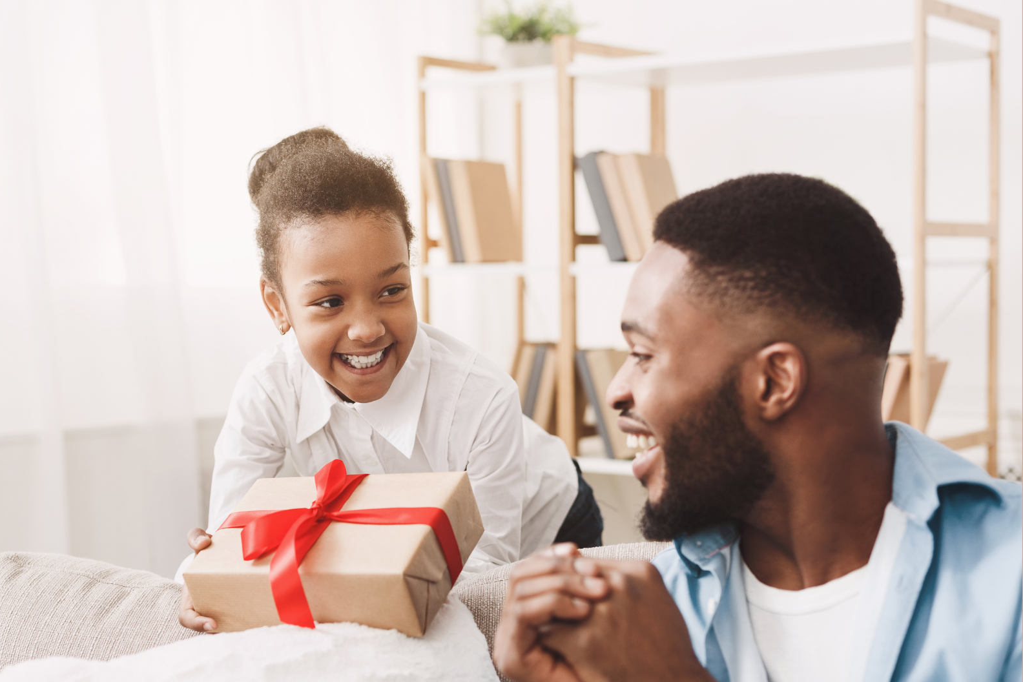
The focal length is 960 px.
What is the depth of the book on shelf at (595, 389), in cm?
249.4
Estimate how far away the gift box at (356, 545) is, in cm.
95.5
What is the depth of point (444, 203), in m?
2.648
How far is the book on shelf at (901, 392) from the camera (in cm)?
212.9
